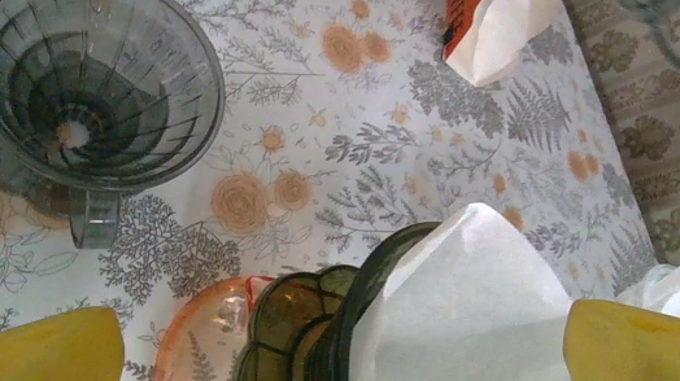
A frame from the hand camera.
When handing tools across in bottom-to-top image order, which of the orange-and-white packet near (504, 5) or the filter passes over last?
The orange-and-white packet.
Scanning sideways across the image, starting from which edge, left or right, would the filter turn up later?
Left.
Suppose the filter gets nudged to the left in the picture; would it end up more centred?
Yes.
